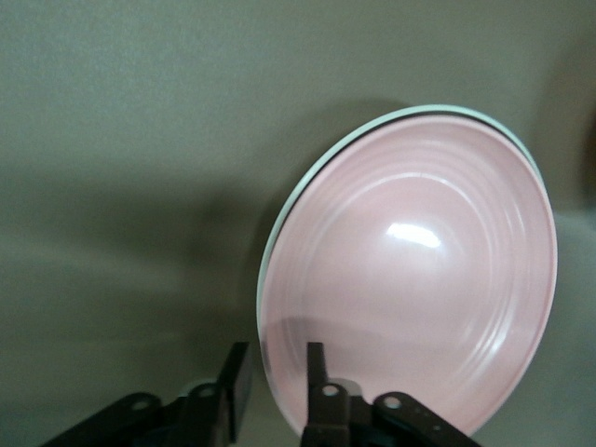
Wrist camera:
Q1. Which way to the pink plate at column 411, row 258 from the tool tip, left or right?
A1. right

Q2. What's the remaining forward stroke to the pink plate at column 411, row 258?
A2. approx. 2.1 in

